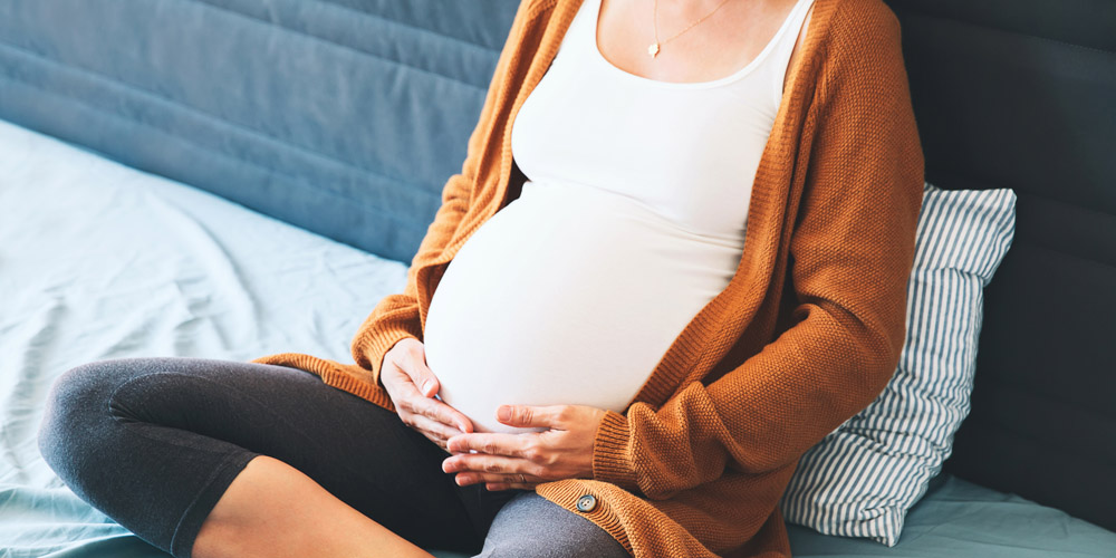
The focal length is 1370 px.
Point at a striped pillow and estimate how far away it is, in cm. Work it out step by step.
Pixel: (921, 379)
Edges: (844, 534), (1001, 189)
Size in pixels = √((1001 - 844)² + (534 - 189)²) = 379 px
Actual size ≈ 40.0 cm
Depth = focal length · actual size / size in pixels = 1370 · 40.0 / 379 = 144.6 cm
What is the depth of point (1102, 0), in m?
1.377
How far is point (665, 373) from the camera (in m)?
1.313
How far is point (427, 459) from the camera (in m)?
1.368
